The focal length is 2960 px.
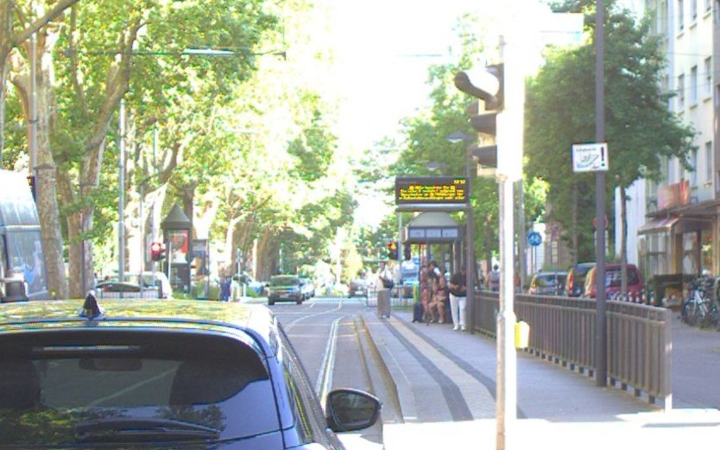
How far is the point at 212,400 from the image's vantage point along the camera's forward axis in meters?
8.35

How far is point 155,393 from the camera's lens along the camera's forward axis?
27.6 feet

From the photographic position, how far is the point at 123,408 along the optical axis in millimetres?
8246

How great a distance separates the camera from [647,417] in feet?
89.2

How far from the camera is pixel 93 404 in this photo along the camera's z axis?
8.39m

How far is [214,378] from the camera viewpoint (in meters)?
8.52
